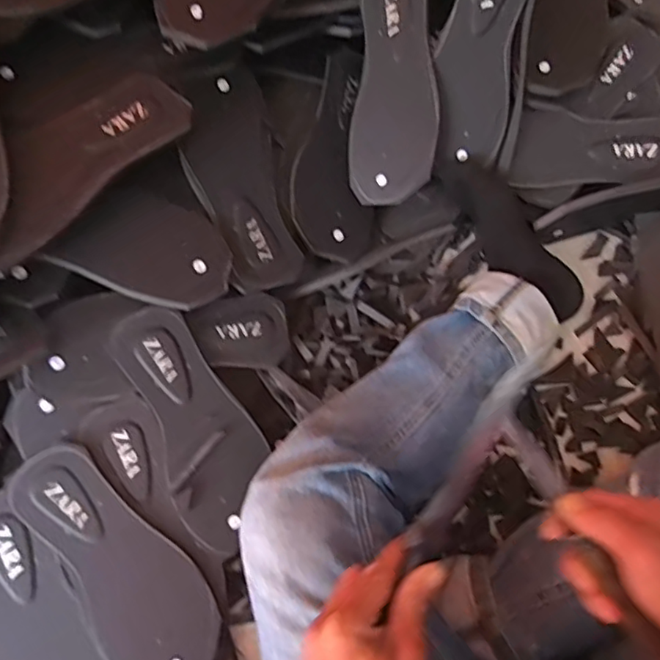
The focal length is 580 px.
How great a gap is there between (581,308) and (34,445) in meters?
0.602

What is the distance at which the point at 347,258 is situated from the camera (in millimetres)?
659

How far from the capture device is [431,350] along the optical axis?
0.567m

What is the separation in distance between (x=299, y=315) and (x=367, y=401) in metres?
0.173

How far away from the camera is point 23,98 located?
0.571 m

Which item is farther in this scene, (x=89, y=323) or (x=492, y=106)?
(x=492, y=106)

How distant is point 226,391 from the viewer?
59.2 cm

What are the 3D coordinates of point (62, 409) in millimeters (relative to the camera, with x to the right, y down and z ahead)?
(-257, 76, 569)

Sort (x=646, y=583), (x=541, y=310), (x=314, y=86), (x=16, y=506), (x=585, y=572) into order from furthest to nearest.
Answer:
(x=314, y=86) > (x=541, y=310) > (x=16, y=506) > (x=585, y=572) > (x=646, y=583)

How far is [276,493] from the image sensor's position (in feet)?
1.465

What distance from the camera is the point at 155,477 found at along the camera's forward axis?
1.867ft

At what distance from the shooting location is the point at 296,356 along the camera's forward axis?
647 mm

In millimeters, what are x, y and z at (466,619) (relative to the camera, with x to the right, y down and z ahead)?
(119, 252, 497)

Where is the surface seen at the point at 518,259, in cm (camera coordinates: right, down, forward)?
(20.8, -7.8, 62.4)

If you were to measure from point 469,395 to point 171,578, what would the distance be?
0.328 metres

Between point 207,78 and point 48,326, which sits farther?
point 207,78

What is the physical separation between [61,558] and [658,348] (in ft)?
2.086

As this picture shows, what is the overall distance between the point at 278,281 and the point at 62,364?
8.85 inches

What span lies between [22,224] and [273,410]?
29.1cm

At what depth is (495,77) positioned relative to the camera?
0.631 m

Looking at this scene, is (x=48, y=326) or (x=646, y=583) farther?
(x=48, y=326)

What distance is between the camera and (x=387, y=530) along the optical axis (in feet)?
1.546

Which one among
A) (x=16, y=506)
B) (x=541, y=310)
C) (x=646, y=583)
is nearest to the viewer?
(x=646, y=583)
